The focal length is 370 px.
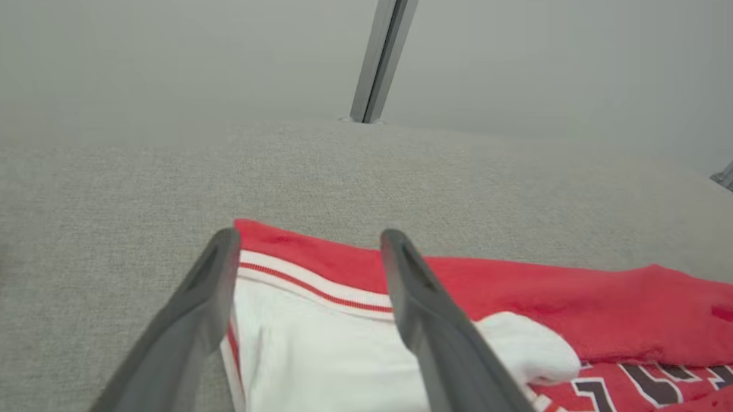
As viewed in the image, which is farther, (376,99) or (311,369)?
(376,99)

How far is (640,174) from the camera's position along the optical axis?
47.9 centimetres

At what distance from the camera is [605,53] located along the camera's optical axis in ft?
2.531

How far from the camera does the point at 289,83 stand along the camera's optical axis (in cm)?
63.6

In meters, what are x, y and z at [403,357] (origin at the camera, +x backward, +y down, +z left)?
(-0.170, 0.070, -0.017)

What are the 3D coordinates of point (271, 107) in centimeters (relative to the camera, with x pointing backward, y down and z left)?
(-65.0, -17.5, 16.9)

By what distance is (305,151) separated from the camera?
1.060 ft

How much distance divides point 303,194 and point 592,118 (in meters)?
0.834

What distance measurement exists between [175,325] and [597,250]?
31.8 cm

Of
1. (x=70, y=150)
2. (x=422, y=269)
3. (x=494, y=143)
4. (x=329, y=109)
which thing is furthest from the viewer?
(x=329, y=109)

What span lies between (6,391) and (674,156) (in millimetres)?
1306

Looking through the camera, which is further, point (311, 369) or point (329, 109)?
point (329, 109)

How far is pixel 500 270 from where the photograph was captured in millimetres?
238

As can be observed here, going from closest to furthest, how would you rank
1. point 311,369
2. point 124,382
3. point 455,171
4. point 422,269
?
point 124,382, point 422,269, point 311,369, point 455,171

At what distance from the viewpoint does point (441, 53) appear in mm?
685

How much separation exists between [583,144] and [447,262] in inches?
15.79

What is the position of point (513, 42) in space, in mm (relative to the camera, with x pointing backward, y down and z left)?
(-708, -295, -265)

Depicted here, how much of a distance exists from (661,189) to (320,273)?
1.472 ft

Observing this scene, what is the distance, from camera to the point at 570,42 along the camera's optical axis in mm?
735

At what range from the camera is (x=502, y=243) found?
278 millimetres

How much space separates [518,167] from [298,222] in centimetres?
25.6

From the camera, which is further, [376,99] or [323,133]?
[376,99]

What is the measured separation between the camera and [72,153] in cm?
24.4
